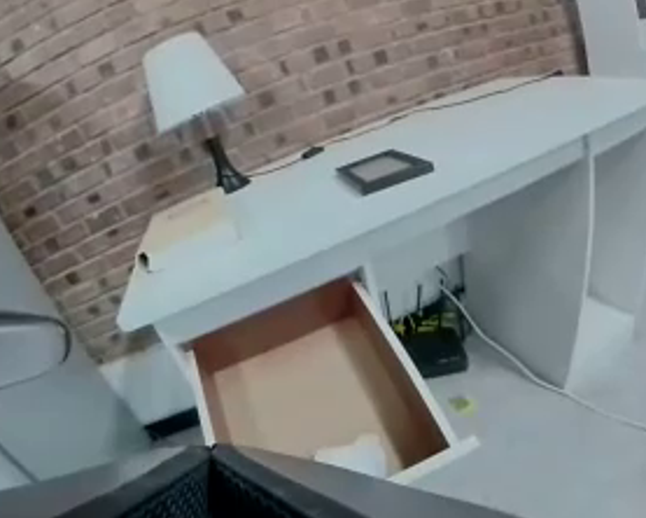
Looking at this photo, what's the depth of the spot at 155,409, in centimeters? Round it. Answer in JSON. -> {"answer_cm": 105}
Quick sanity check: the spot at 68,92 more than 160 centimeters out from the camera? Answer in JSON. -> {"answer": false}
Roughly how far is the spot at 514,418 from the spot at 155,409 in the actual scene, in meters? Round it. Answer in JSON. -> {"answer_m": 1.10}
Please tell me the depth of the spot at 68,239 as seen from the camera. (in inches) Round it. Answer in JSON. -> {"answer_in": 32}
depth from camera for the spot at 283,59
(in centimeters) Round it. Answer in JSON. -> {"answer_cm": 89}
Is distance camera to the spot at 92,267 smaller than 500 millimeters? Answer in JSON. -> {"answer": false}
